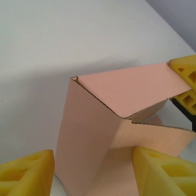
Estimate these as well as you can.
finger-to-box at pixel (89,134) gap ... 1.4 centimetres
